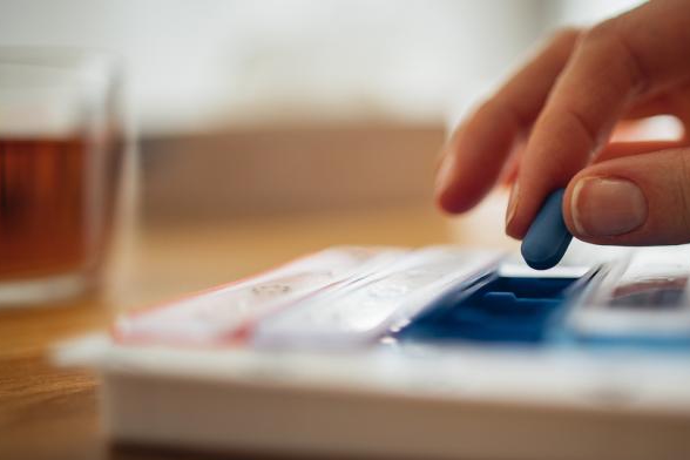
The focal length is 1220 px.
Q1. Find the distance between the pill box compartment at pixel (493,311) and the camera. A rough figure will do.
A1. 24 centimetres

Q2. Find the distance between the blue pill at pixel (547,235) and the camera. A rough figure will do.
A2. 28 centimetres

